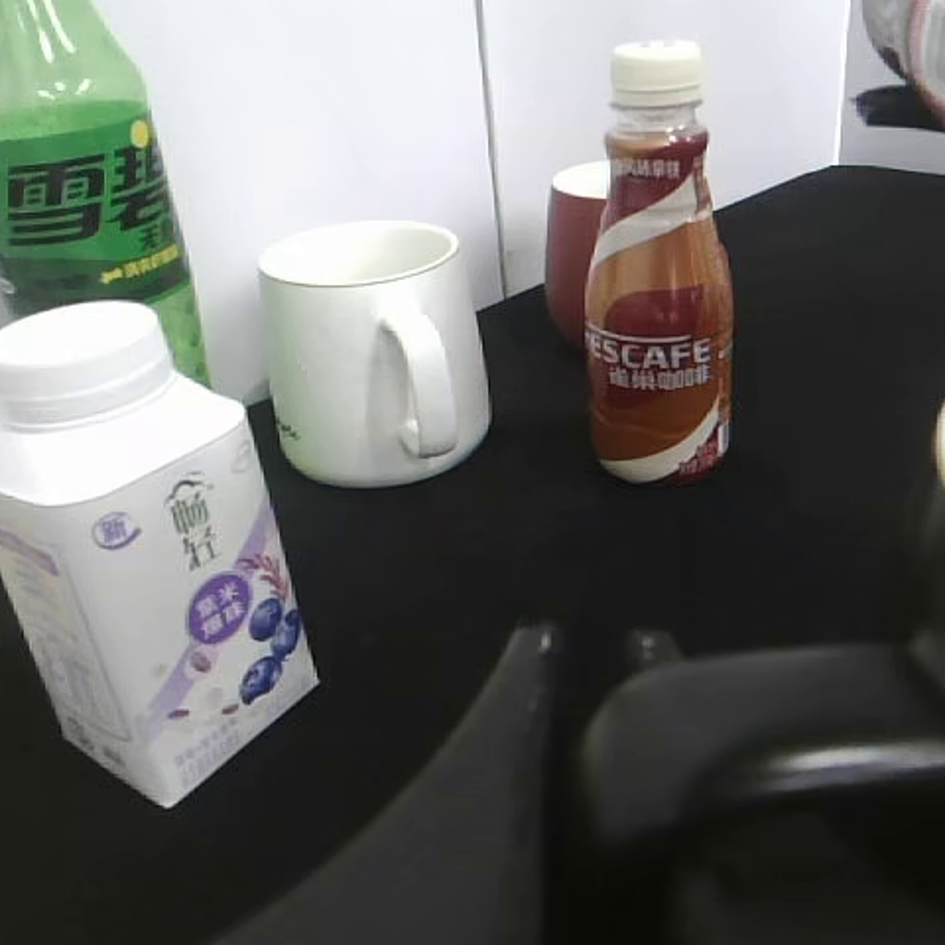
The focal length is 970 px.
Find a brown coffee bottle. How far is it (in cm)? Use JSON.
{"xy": [660, 294], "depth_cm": 35.0}
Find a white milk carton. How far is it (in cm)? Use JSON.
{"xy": [126, 544], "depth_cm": 22.5}
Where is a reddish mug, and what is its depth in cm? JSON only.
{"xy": [573, 235], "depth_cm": 48.3}
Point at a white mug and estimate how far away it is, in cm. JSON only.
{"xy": [363, 345], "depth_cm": 37.0}
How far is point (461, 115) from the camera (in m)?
0.520
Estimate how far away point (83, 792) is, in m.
0.256
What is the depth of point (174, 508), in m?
0.232
